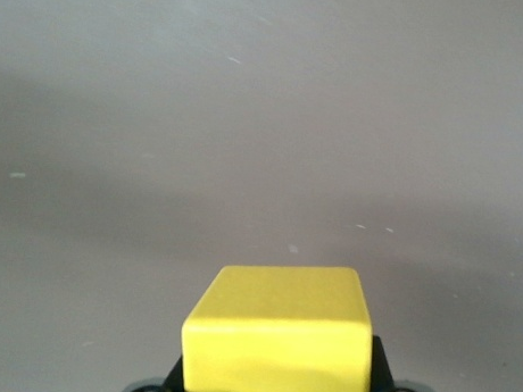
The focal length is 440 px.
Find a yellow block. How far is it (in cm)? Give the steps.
Location: (276, 339)
Edges: (183, 368), (370, 368)
Span in the image = 370 - 183 = 187 px
Real span ≈ 5.2 cm
Depth = focal length * real span / span in the image = 440 * 5.2 / 187 = 12.2 cm
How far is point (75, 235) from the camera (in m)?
0.345
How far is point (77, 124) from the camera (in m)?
0.325
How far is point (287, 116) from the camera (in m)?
0.315
